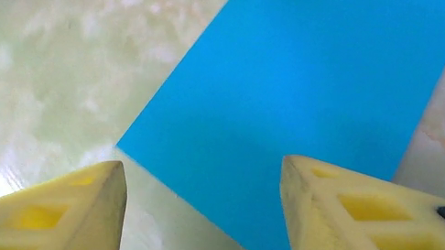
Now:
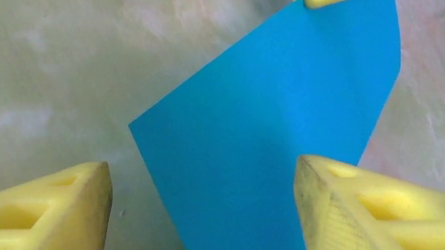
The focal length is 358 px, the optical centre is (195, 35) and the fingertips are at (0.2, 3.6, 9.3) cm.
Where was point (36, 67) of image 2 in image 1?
[95, 120]
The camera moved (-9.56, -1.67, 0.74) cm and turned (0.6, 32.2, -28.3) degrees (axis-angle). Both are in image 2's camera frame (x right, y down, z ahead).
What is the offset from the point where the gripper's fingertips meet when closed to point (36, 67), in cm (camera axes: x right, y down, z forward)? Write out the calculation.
Match in image 1: (95, 120)
Lens distortion: small
With the camera's turn undone = (95, 120) rotated by (-0.6, -32.2, 28.3) degrees = (-243, 14)
Disparity in x = -243 − 36 = -279 px
Pixels from centre = -243 − 195 = -438 px
Depth = (focal length × move right − pixels from centre × move ahead) ÷ disparity = (358 × (-9.56) − (-438) × 0.74) ÷ (-279) = (-3422.48 − (-324.12)) ÷ (-279) = -3098.36 ÷ (-279) = 11.1 cm
Right of the camera = (x − centre x) × depth ÷ focal length = (36 − 195) × 11.1 ÷ 358 = -4.9 cm
Down from the camera = (y − centre y) × depth ÷ focal length = (67 − 35) × 11.1 ÷ 358 = 1.0 cm
From the fingertips = (right, down, depth) − fingertips = (-4.9, 1.0, 11.1) − (0.2, 3.6, 9.3) = (-5.1, -2.6, 1.8) cm
Would the fingertips close on that exact spot? no
